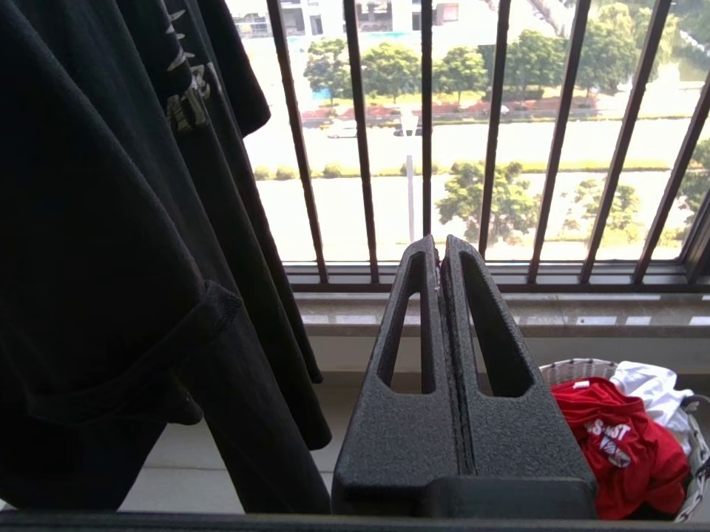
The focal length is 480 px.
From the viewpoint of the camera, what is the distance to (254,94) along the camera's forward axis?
1.861ft

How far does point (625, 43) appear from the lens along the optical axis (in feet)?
2.598

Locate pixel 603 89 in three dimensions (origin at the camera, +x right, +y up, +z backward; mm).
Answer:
(458, 327, -849)

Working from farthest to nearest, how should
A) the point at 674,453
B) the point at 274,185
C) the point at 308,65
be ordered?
the point at 274,185 > the point at 308,65 > the point at 674,453

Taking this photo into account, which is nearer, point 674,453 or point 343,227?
point 674,453

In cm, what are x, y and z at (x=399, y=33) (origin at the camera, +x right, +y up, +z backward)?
(7.7, 39.9, -82.4)

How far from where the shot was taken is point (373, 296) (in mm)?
1220

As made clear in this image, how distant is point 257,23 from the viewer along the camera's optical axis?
0.840 meters

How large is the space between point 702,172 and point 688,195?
0.212ft

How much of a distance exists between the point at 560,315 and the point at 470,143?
0.481m

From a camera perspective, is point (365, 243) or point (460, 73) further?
point (365, 243)

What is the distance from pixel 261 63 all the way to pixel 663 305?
3.462 feet

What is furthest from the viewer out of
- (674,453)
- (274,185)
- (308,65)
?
(274,185)

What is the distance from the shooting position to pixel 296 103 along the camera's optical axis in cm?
92.1

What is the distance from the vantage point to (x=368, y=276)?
1.201 m

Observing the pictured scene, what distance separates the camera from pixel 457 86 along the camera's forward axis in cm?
87.7

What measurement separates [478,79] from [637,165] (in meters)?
0.396

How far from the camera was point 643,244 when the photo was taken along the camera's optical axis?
106.6 centimetres

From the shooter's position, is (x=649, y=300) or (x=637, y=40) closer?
(x=637, y=40)

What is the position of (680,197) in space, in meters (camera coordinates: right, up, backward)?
(0.732, 0.155, -1.019)

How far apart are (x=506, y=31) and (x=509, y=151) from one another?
240 mm

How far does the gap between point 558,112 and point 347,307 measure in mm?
654

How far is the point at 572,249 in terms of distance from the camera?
1.126m
